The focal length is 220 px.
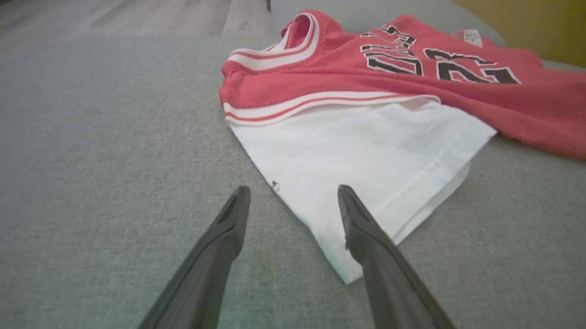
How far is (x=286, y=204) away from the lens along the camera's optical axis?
0.125 metres

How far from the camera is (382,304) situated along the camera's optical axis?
0.064 metres

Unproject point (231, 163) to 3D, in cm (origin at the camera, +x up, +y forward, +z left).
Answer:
(0.7, 13.9, 3.8)

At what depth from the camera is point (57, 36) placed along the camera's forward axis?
1.028 m

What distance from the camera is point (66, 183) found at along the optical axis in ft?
0.407

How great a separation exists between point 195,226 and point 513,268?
0.170 meters

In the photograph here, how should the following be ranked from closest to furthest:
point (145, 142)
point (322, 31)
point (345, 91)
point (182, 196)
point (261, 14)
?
point (182, 196) < point (145, 142) < point (345, 91) < point (322, 31) < point (261, 14)

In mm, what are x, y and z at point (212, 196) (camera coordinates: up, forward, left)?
(-13, 125, 45)

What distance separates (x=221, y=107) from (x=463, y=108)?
7.30 inches

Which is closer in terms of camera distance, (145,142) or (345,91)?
(145,142)

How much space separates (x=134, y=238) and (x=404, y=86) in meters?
0.202

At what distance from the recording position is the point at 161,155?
140mm

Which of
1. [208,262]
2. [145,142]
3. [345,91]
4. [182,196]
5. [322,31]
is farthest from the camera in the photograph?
[322,31]

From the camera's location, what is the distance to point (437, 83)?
0.178 meters

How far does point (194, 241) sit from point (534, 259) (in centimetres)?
18.5

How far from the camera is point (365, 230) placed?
78 mm

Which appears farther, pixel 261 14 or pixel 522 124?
pixel 261 14

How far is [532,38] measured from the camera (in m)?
0.505

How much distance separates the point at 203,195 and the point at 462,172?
15.8cm

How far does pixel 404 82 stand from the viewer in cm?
17.2

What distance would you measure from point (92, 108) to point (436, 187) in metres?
0.247

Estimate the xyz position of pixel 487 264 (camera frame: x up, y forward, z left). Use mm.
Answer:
(-48, 114, -103)
